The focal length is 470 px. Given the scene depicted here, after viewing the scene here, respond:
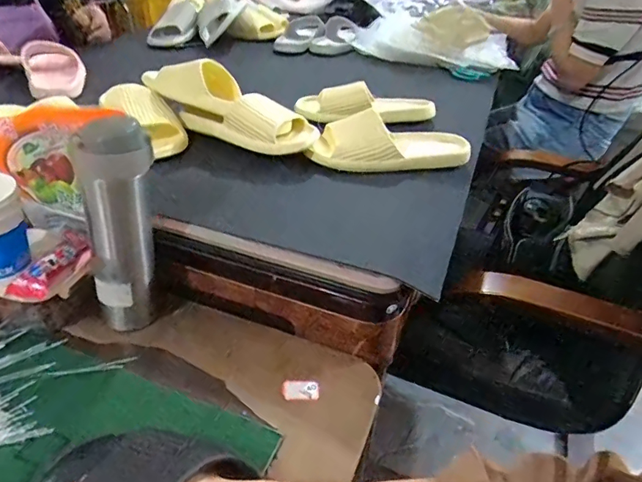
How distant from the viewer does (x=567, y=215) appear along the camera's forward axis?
1.048 m

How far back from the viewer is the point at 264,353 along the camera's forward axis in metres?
0.517

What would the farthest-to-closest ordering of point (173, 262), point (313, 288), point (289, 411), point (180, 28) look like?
point (180, 28) > point (173, 262) > point (313, 288) > point (289, 411)

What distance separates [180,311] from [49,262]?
0.147m

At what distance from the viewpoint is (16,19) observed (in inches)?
47.68

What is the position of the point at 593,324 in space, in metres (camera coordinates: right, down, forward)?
(0.392, 0.120, 0.681)

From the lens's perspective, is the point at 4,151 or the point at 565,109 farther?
the point at 565,109

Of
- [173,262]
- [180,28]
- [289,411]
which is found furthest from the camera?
[180,28]

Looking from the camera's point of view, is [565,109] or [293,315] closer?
[293,315]

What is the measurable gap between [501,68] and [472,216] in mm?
381

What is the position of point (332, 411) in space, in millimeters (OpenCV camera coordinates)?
(12, 169, 470)

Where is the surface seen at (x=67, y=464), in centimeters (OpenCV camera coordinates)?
(-19.2, 17.0, 35.9)

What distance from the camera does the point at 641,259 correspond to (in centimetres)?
74.8

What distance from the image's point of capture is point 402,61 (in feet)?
3.726

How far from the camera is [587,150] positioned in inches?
55.31

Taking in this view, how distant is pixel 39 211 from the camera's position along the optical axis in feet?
1.884

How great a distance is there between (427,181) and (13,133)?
511 millimetres

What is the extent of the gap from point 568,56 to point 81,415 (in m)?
1.286

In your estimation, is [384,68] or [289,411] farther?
[384,68]

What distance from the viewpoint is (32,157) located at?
0.513m

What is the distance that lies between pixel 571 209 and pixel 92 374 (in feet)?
3.206

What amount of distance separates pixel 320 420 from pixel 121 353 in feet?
0.741

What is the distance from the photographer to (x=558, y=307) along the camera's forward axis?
70.3 centimetres
